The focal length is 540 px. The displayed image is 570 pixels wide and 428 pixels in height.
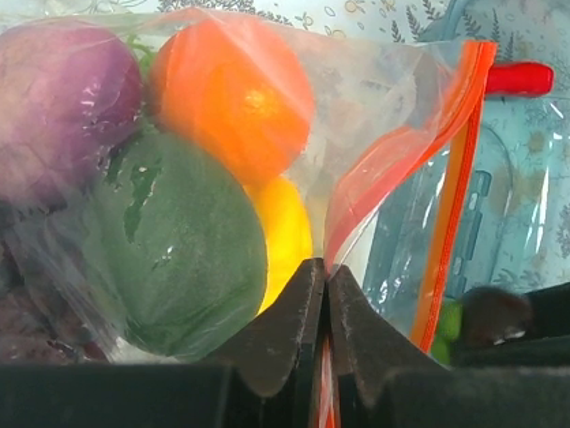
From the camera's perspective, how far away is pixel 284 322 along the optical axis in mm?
98

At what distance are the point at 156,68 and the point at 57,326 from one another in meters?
0.11

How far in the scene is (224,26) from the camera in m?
0.23

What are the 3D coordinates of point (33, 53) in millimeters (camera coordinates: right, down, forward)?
(-94, -60, 207)

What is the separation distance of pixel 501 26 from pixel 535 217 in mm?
167

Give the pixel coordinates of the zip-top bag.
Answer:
(382, 71)

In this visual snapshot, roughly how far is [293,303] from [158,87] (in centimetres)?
13.7

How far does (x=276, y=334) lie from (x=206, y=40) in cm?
16.2

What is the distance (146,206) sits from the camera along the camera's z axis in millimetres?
184

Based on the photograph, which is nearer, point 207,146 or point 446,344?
point 207,146

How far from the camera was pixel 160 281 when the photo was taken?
0.18m

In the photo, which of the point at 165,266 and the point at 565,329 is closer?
the point at 165,266

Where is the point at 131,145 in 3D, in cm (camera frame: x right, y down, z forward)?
(-5.5, -2.5, 19.7)

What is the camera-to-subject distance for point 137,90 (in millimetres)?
209

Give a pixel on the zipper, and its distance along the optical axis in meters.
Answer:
(450,192), 0.242 meters

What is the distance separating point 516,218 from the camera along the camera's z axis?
446 mm

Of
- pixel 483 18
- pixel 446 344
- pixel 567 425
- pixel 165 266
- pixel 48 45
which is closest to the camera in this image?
pixel 567 425

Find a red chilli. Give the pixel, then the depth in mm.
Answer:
(518,79), 396 mm

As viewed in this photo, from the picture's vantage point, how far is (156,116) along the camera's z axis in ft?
0.69

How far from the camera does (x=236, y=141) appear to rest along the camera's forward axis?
0.717 feet
